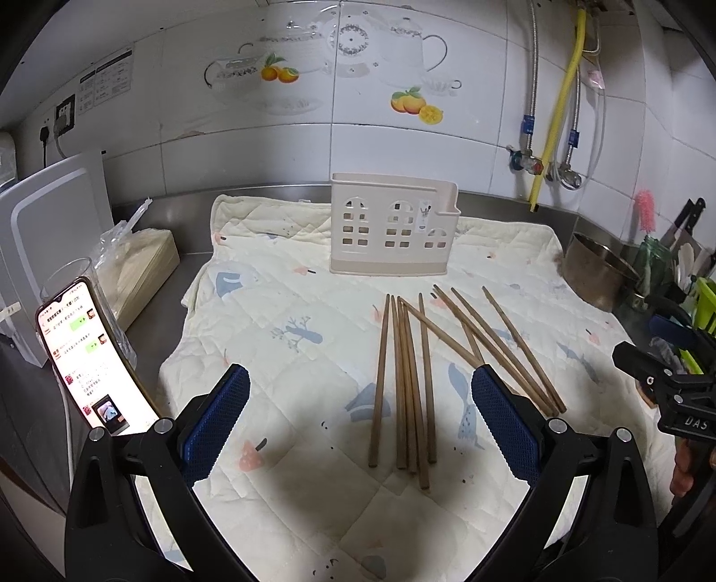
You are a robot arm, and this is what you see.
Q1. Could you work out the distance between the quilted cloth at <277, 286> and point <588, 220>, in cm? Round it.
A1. 74 cm

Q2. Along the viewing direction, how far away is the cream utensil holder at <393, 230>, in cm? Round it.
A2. 39 cm

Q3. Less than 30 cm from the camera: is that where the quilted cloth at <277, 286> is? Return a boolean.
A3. false

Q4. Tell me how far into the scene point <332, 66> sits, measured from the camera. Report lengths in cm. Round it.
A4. 35 cm

